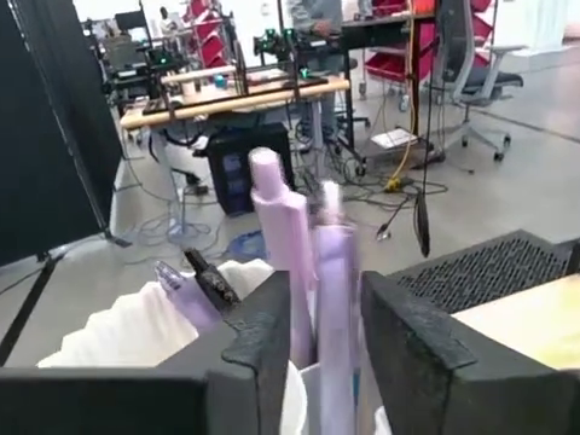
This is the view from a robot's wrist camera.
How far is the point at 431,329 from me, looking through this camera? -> The picture puts the point at 431,329 at a depth of 0.07 m.
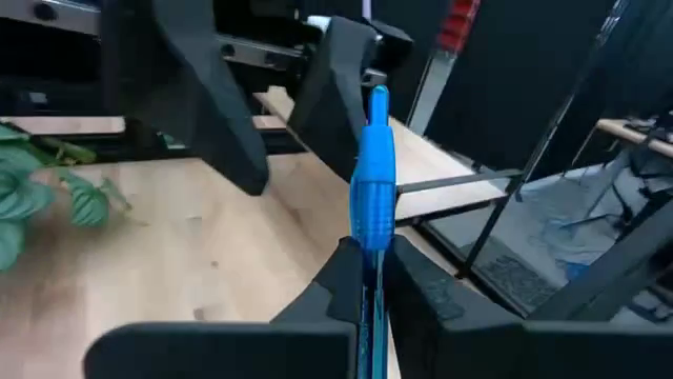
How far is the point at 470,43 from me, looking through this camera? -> The picture puts the point at 470,43 at a depth of 2.73 m.
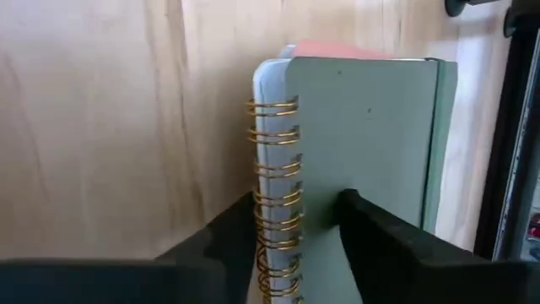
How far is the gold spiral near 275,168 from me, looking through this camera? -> The picture puts the gold spiral near 275,168 at a depth of 0.08 m.
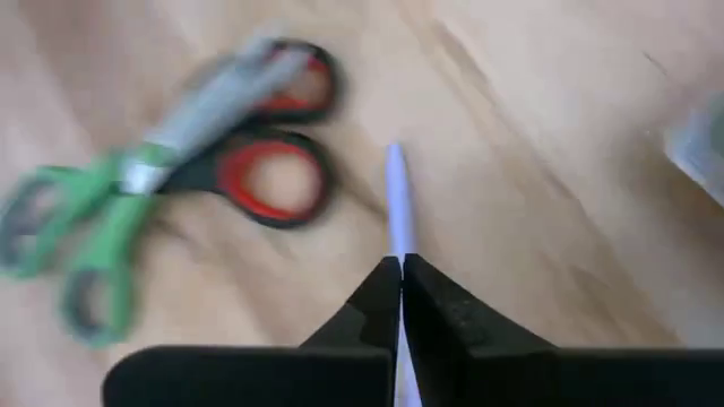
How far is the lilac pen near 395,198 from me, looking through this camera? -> The picture puts the lilac pen near 395,198 at a depth of 0.14 m.
